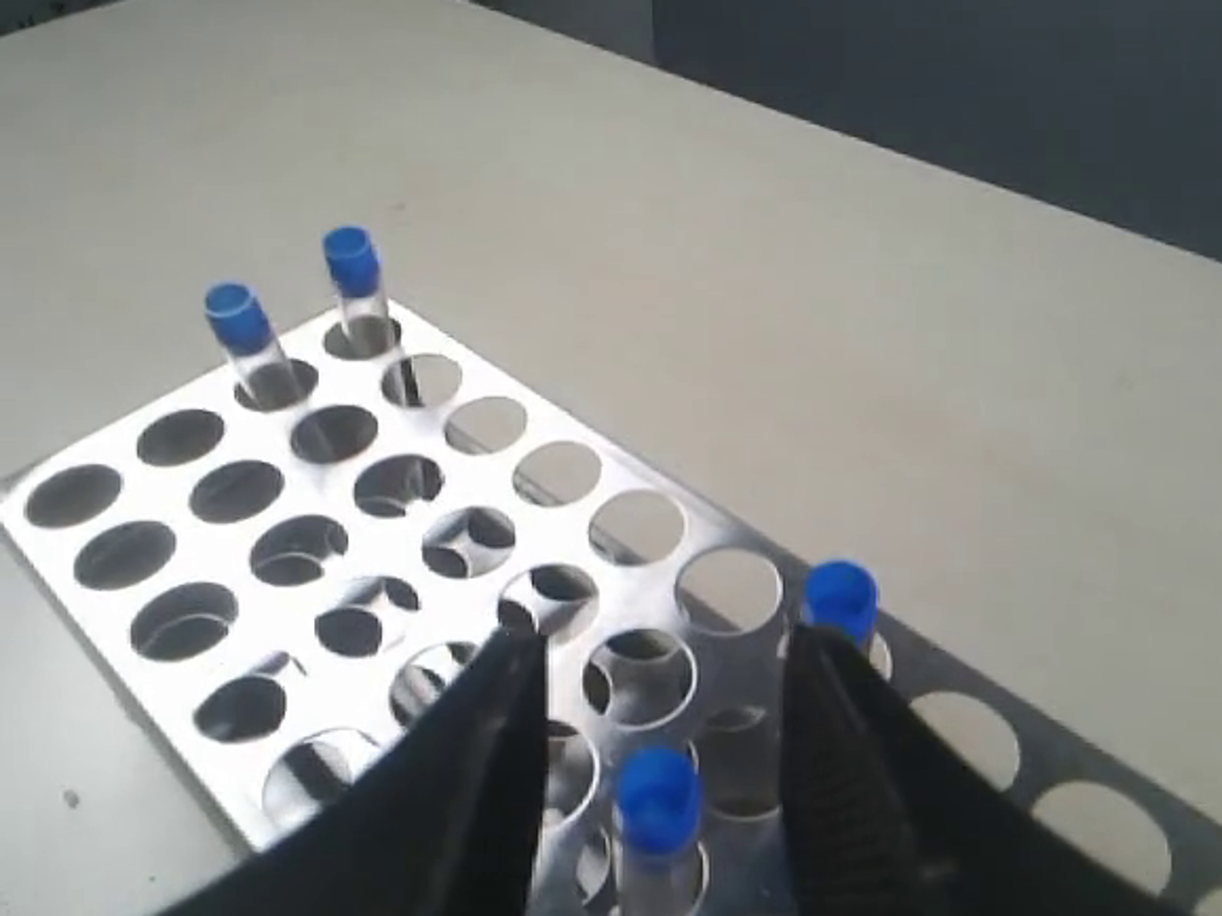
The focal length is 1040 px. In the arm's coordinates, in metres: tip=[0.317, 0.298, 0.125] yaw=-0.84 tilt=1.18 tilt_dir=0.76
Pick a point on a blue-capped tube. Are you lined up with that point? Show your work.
Blue-capped tube: at (659, 794)
Spot straight below the gripper: (678, 813)
Offset right in the image ~ -0.003 m
Offset up in the image ~ 0.001 m
Image right, in the arm's axes = (cos(yaw), sin(yaw)) = (cos(-0.84), sin(-0.84)) = (0.667, -0.745)
Image up, in the arm's axes = (-sin(yaw), cos(yaw)) = (0.745, 0.667)
Move = offset right * image right + offset up * image up = -0.003 * (0.667, -0.745) + 0.001 * (0.745, 0.667) = (-0.001, 0.003) m
Target = tip + move = (0.317, 0.298) + (-0.001, 0.003) = (0.316, 0.301) m
Distance to move = sqrt((-0.001)**2 + 0.003**2) = 0.003 m
Lined up (within 0.02 m)? 0.003 < 0.02, so yes
